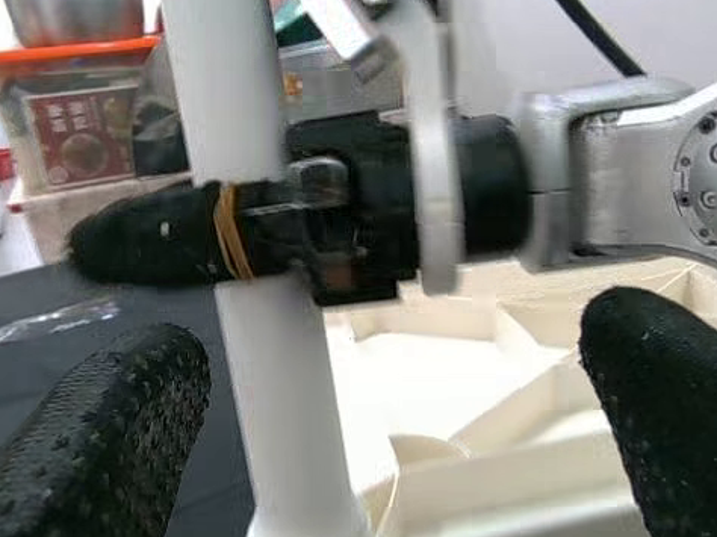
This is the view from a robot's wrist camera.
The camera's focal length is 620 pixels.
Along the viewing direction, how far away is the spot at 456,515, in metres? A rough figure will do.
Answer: 0.27 metres.
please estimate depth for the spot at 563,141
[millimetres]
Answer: The depth is 180 millimetres.
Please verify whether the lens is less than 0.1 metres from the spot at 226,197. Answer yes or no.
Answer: No
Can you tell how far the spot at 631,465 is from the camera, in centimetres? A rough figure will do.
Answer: Somewhere near 9 centimetres.
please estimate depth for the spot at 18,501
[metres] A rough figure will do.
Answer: Its depth is about 0.06 metres.
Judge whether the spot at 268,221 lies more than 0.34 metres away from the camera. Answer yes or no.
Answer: No
